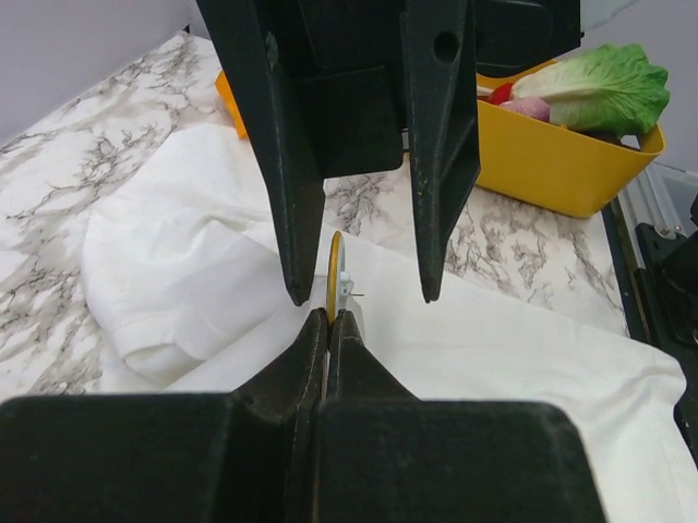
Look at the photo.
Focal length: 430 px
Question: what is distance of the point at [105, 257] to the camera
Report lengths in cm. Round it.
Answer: 38

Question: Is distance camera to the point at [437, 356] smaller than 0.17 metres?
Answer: no

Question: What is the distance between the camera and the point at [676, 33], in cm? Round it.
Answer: 59

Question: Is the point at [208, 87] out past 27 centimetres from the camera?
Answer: yes

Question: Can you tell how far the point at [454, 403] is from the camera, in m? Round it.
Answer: 0.03

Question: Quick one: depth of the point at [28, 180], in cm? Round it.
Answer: 43

